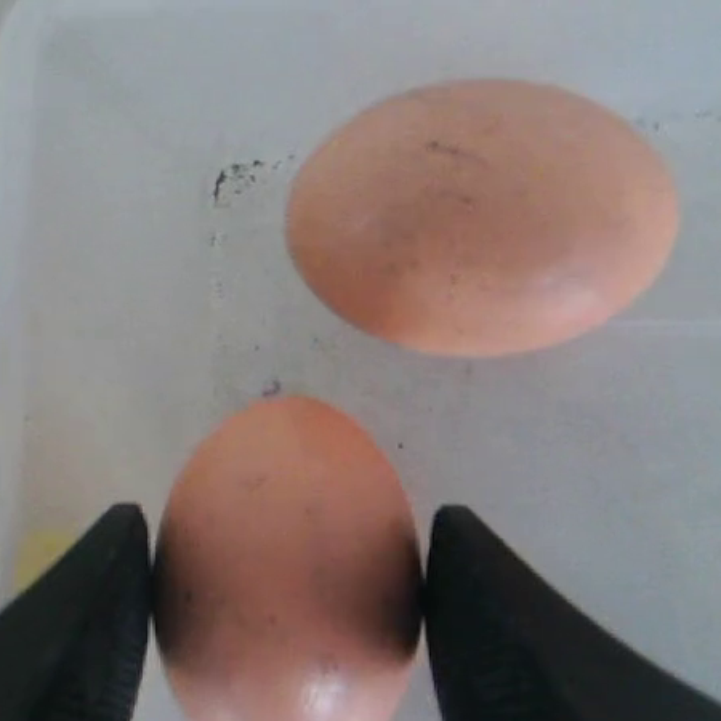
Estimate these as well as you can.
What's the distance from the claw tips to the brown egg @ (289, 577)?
17 mm

